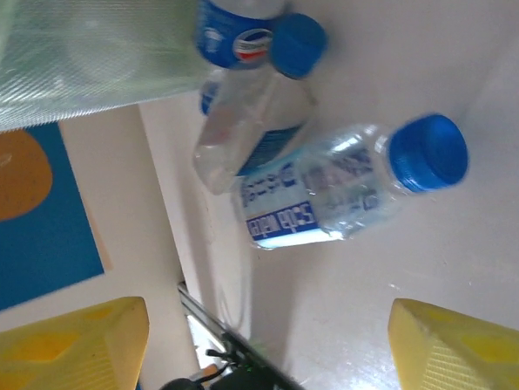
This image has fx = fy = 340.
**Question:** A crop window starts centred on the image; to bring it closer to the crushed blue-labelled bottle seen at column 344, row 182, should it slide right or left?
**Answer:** right

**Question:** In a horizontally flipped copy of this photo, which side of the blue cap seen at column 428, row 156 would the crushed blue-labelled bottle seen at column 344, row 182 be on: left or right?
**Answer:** right

